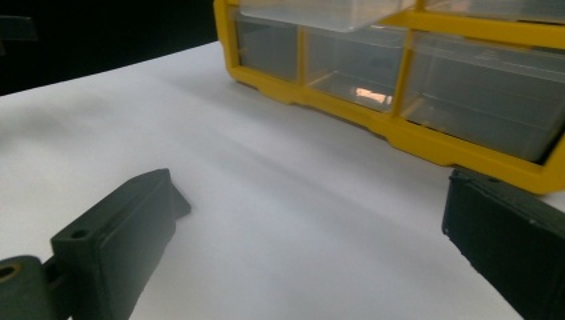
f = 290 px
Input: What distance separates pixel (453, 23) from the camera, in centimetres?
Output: It's roughly 21.1 cm from the lens.
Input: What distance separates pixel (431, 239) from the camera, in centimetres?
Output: It's roughly 19.7 cm from the lens.
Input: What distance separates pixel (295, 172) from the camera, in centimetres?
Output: It's roughly 26.0 cm from the lens.
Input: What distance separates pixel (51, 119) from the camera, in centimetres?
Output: It's roughly 35.9 cm from the lens.
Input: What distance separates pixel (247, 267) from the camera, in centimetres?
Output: It's roughly 18.6 cm from the lens.
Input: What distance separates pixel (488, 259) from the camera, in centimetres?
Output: It's roughly 7.6 cm from the lens.
